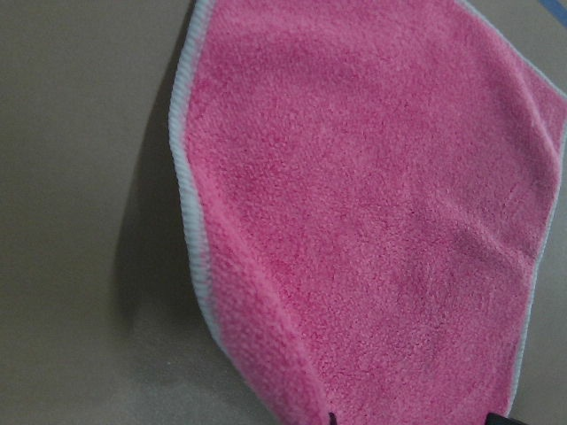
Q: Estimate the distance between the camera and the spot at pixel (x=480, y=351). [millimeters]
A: 238 mm.
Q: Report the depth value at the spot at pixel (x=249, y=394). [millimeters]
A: 172 mm.
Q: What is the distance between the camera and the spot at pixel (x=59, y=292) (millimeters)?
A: 137 mm.
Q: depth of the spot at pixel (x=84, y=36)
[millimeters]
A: 134 mm.
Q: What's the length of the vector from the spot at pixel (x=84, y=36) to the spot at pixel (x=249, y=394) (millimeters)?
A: 148 mm.
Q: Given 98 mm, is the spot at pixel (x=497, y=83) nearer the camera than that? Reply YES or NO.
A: NO.
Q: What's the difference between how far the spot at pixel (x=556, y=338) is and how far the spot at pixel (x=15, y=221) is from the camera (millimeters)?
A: 153 mm.
